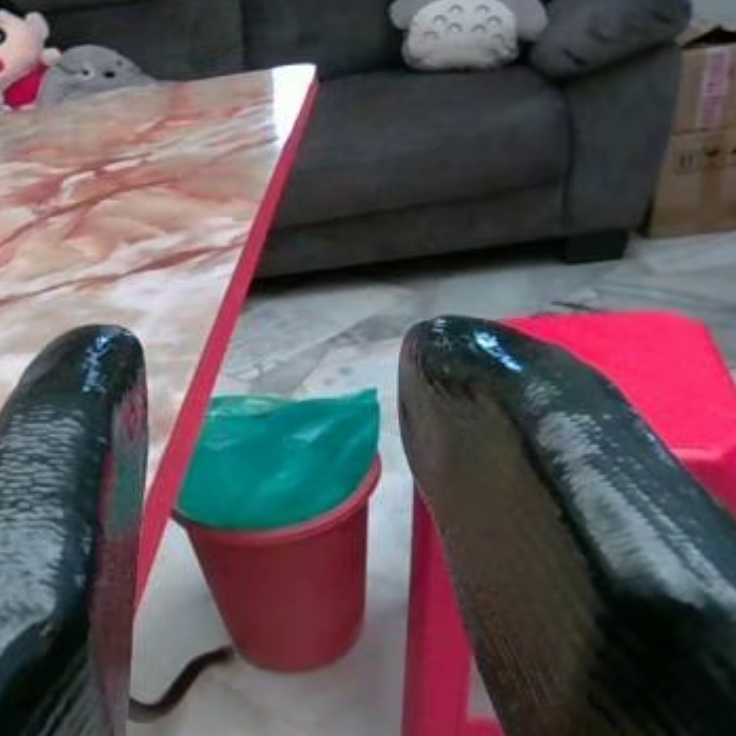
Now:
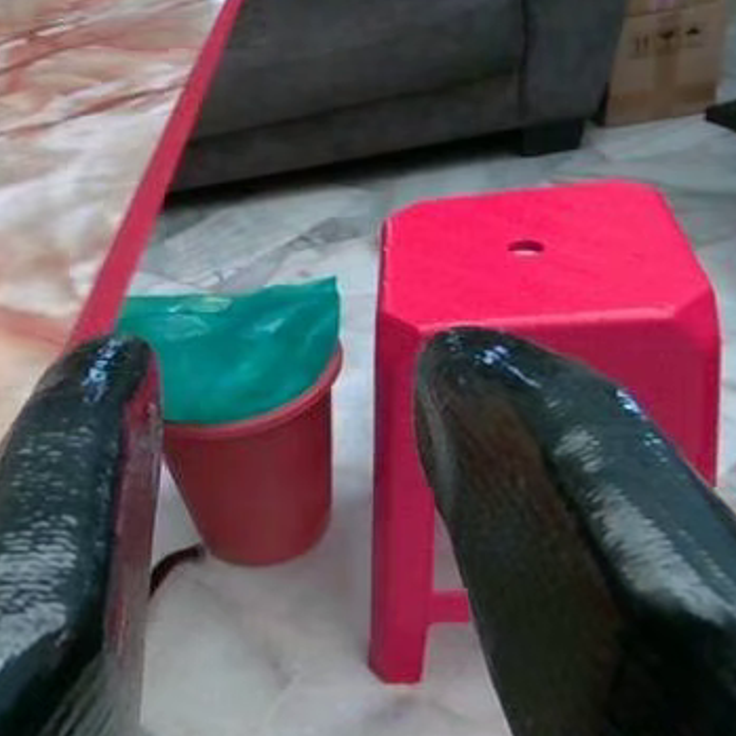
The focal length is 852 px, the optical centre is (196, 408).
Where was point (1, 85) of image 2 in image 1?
[68, 225]
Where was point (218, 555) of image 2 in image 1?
[247, 659]
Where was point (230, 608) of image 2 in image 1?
[258, 715]
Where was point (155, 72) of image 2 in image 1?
[217, 227]
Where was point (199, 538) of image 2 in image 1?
[229, 641]
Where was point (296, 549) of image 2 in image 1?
[326, 658]
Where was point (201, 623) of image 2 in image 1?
[227, 729]
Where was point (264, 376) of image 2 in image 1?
[302, 485]
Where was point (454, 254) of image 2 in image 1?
hidden
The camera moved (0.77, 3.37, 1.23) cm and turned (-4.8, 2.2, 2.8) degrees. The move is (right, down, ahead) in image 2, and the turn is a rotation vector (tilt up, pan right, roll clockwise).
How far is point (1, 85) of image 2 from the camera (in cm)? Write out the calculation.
Same point in image 1: (68, 225)
Lens distortion: small
With the camera's turn undone = (68, 225) rotated by (4.8, -2.2, -2.8) degrees = (20, 155)
Disparity in y = 155 - 85 = 70 px
Pixels from centre = 155 - 408 = -253 px
Depth = (focal length * move down - pixels from centre * move ahead) / disparity = (852 * 3.37 - (-253) * 1.23) / 70 = (2871.24 - (-311.19)) / 70 = 3182.43 / 70 = 45.5 cm
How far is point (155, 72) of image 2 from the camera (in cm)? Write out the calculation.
Same point in image 1: (217, 227)
Lens distortion: small
With the camera's turn undone = (217, 227) rotated by (4.8, -2.2, -2.8) degrees = (174, 151)
Disparity in y = 151 - 72 = 79 px
Pixels from centre = 151 - 408 = -257 px
Depth = (focal length * move down - pixels from centre * move ahead) / disparity = (852 * 3.37 - (-257) * 1.23) / 79 = (2871.24 - (-316.11)) / 79 = 3187.35 / 79 = 40.3 cm
